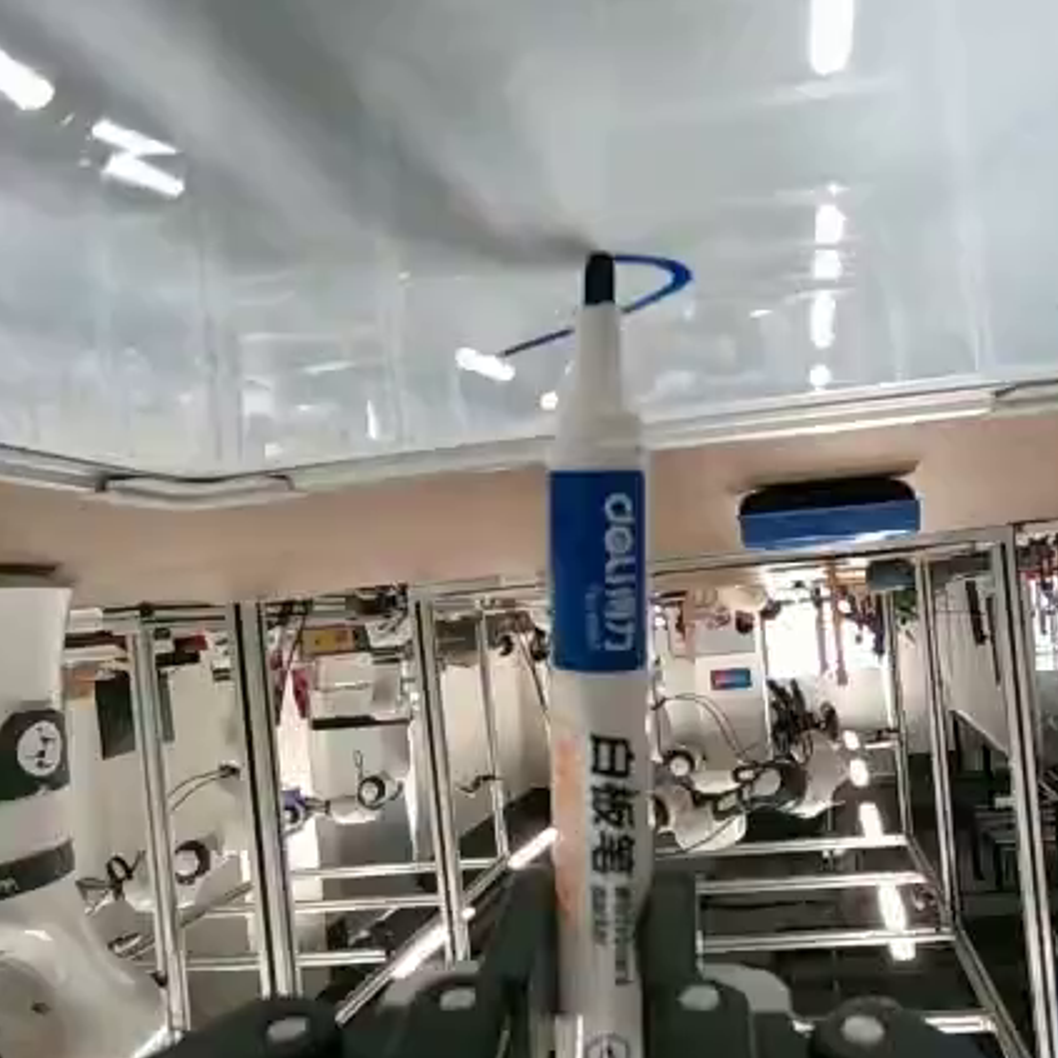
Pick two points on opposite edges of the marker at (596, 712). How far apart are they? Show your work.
Actual size ≈ 1.3 cm
Endpoints: (550, 713), (642, 712)
Size in pixels = √((642 - 550)² + (713 - 712)²) = 92 px
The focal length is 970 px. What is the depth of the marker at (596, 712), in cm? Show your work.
Distance = focal length × actual size / size in pixels = 970 × 1.3 / 92 = 13.7 cm
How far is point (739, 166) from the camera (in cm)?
12.1
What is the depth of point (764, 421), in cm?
28.7
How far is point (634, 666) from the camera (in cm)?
13.5
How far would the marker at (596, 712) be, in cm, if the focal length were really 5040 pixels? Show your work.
Distance = focal length × actual size / size in pixels = 5040 × 1.3 / 92 = 71.2 cm
